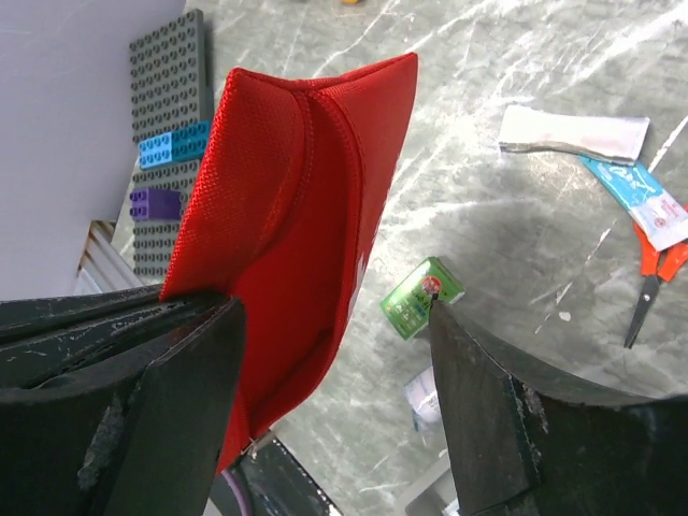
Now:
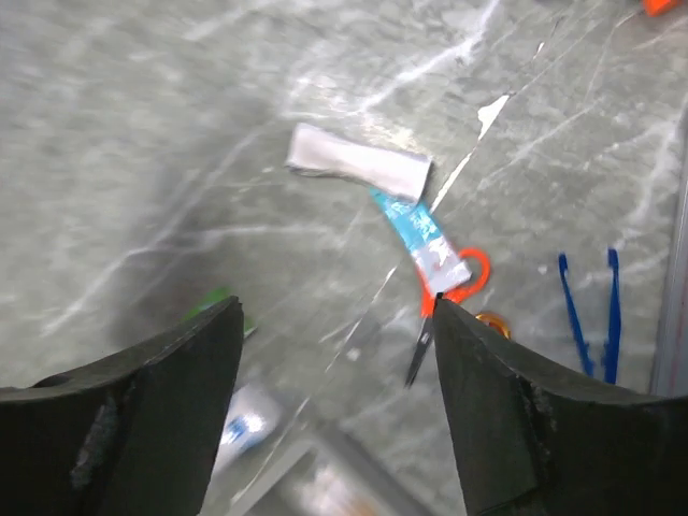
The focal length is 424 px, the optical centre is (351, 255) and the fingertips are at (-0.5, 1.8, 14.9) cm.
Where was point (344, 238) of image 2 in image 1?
[554, 205]
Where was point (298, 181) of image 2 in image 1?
[508, 157]
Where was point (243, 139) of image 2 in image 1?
[453, 127]
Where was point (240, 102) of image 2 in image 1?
[450, 97]
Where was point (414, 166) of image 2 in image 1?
[629, 129]
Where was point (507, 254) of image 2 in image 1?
out of view
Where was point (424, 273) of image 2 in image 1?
[644, 230]
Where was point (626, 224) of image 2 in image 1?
out of view
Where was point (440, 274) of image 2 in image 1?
[663, 230]
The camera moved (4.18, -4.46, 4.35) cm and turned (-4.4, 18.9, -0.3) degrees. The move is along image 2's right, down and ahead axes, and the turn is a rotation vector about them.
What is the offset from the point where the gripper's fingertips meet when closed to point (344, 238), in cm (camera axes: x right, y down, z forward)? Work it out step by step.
Same point in image 1: (554, 205)
Lens distortion: small
Corrected for the turn = (554, 205) rotated by (4.4, -18.9, 0.3) degrees = (402, 178)
Disparity in y = 178 - 238 = -60 px
Pixels from centre = 178 - 255 = -77 px
Depth = (focal length × move down - pixels from centre × move ahead) / disparity = (424 × (-4.46) - (-77) × 4.35) / (-60) = (-1891.04 - (-334.95)) / (-60) = -1556.09 / (-60) = 25.9 cm
Right of the camera = (x - centre x) × depth / focal length = (344 - 351) × 25.9 / 424 = -0.4 cm
Down from the camera = (y - centre y) × depth / focal length = (238 - 255) × 25.9 / 424 = -1.0 cm
From the fingertips = (right, down, depth) - fingertips = (-0.4, -1.0, 25.9) - (-0.5, 1.8, 14.9) = (0.1, -2.8, 11.0) cm
Between the fingers? no
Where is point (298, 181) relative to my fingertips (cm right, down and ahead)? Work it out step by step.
Same point in image 1: (508, 157)
Lens distortion: small
Corrected for the turn = (508, 157) rotated by (4.4, -18.9, 0.3) degrees = (364, 130)
Disparity in x = 364 - 298 = 66 px
Pixels from centre = 364 - 351 = 13 px
Depth = (focal length × move right - pixels from centre × move ahead) / disparity = (424 × 4.18 - 13 × 4.35) / 66 = (1772.32 - 56.55) / 66 = 1715.77 / 66 = 26.0 cm
Right of the camera = (x - centre x) × depth / focal length = (298 - 351) × 26.0 / 424 = -3.2 cm
Down from the camera = (y - centre y) × depth / focal length = (181 - 255) × 26.0 / 424 = -4.5 cm
From the fingertips = (right, down, depth) - fingertips = (-3.2, -4.5, 26.0) - (-0.5, 1.8, 14.9) = (-2.7, -6.3, 11.1) cm
Between the fingers? no
